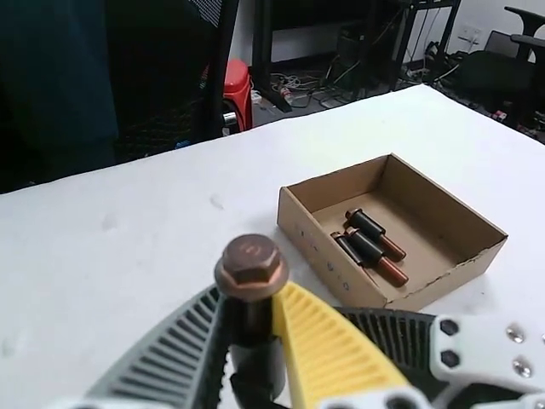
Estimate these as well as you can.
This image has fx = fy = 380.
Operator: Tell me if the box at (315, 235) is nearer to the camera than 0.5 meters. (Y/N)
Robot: Y
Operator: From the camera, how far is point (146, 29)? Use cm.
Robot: 53.4
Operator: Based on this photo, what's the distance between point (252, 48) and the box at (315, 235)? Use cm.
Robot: 240.0
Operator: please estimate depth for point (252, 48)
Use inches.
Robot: 98.4
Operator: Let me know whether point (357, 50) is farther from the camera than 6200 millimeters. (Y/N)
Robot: N
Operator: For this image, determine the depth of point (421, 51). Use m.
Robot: 2.789
